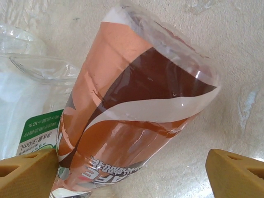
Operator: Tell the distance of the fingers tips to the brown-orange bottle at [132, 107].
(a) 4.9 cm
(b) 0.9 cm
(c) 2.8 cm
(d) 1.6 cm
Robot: (a) 4.9 cm
